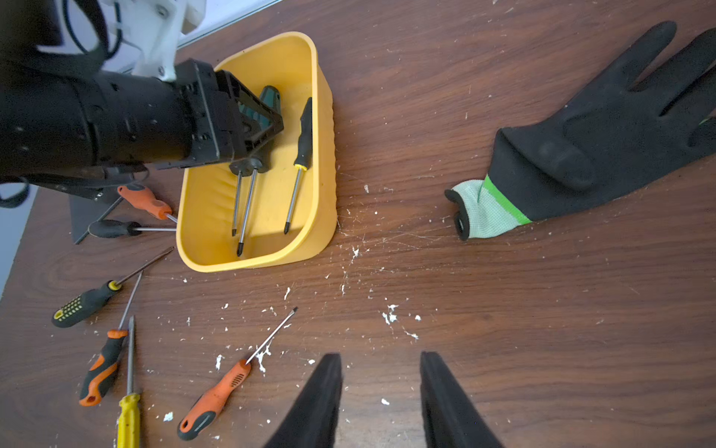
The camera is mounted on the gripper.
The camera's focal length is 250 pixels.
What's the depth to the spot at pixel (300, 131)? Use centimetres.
33.2 cm.
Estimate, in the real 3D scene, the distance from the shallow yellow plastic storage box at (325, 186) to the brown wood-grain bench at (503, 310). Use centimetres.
19.0 cm.
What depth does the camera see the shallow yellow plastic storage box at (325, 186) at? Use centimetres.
24.6 cm.
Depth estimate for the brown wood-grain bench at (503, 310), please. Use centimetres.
21.3 cm.
